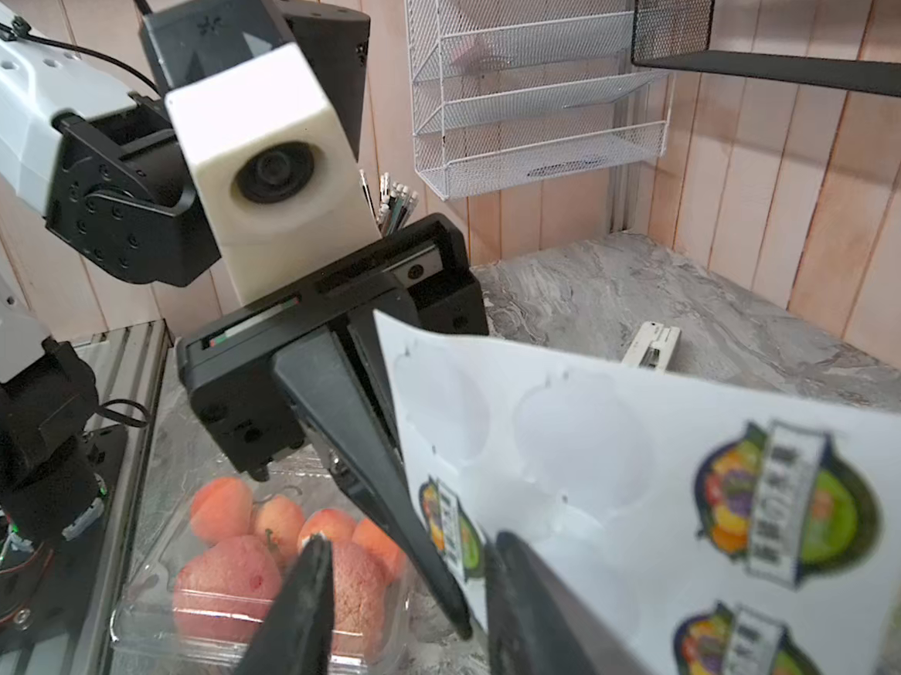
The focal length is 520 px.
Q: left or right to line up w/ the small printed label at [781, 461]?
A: right
